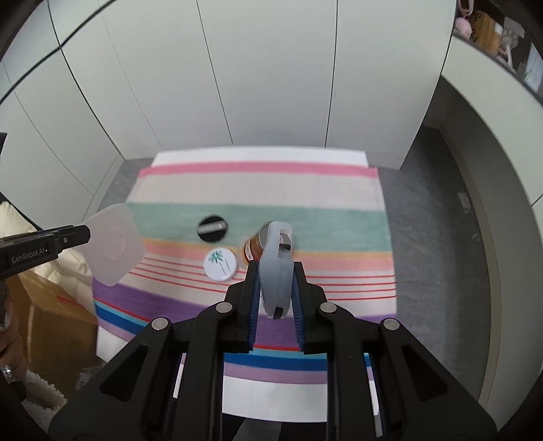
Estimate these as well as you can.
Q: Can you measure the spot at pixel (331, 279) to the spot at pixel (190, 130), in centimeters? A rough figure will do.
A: 100
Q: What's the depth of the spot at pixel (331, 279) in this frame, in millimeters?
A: 315
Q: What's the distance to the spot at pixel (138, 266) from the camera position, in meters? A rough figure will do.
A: 0.34
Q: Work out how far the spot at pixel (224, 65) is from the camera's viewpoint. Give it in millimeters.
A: 651
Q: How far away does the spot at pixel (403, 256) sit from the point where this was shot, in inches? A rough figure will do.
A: 30
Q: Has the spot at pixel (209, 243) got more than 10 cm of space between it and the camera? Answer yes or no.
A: Yes
